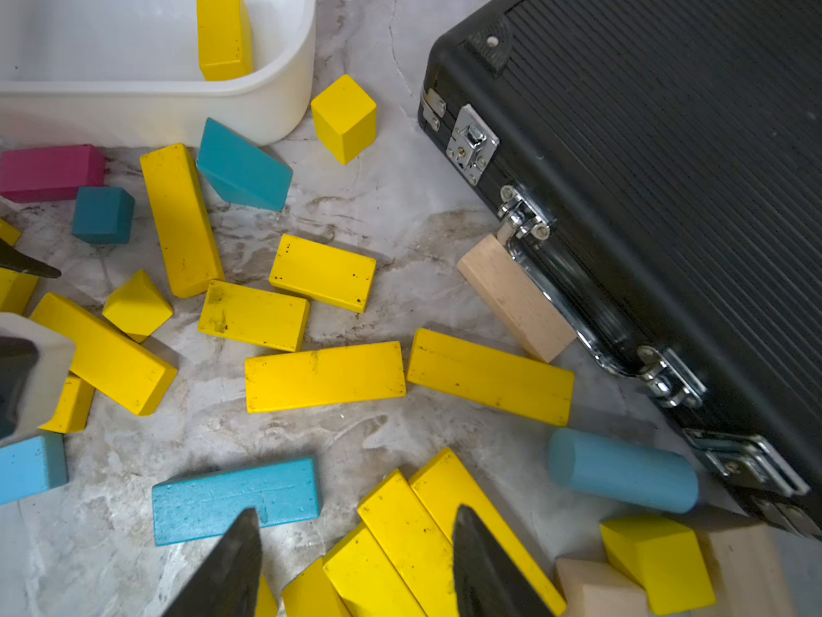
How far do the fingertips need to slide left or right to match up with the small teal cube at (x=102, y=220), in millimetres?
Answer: Left 163 millimetres
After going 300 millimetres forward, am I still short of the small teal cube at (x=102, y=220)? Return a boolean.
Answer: False
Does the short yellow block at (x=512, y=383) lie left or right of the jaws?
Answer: Right
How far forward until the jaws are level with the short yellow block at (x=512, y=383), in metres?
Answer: About 0.107 metres
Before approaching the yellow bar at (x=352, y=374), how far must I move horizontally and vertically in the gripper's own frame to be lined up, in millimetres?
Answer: Left 4 millimetres and down 31 millimetres
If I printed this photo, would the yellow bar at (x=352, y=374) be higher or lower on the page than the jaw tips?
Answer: Higher
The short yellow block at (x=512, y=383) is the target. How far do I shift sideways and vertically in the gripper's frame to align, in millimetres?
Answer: Right 85 millimetres and down 34 millimetres
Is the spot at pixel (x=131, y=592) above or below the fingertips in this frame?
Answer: Below
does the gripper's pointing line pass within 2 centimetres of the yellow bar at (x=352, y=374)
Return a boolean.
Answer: False
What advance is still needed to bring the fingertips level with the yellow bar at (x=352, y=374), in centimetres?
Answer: About 11.1 centimetres
